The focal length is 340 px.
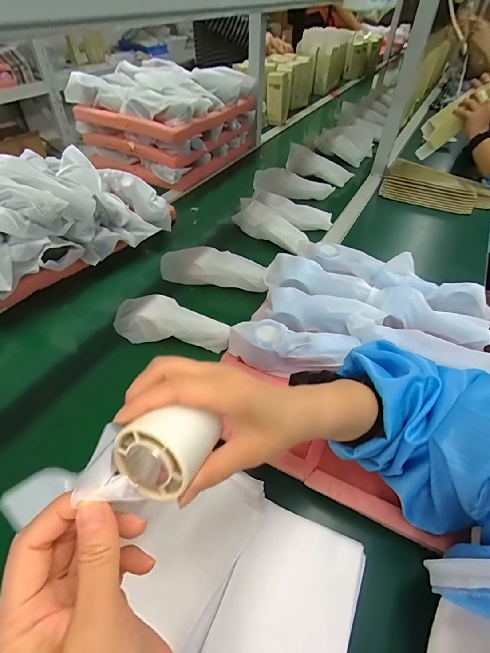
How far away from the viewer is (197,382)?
0.224 m

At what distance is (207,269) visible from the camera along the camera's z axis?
616mm

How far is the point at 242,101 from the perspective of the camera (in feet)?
3.220

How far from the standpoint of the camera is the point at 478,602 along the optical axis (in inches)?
8.80

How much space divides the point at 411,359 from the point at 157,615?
1.087 feet

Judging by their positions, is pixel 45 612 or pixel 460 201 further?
pixel 460 201

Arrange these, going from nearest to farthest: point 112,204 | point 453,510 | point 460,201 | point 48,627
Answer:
point 48,627, point 453,510, point 112,204, point 460,201

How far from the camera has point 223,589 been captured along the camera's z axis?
1.015 feet

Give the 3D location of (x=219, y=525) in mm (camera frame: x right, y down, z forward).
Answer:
(-25, 196, 330)

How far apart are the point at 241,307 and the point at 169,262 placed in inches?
6.33

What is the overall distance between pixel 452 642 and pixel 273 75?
1.469 meters

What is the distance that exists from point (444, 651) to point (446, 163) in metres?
1.511

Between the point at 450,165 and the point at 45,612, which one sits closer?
the point at 45,612

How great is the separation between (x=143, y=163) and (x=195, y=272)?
50.7cm

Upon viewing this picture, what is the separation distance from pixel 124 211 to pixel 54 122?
224.2 cm

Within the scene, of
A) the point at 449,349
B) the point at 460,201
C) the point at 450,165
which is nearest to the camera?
the point at 449,349

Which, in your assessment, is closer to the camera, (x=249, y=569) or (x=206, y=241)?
(x=249, y=569)

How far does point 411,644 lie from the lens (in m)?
0.321

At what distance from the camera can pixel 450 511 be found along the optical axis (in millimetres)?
316

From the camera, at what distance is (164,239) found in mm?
791

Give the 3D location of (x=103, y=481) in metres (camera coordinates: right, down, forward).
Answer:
(-0.079, 0.086, 0.188)

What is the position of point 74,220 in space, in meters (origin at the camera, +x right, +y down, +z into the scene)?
(-0.319, -0.199, 0.631)

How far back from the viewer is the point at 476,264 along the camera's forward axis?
3.524 ft
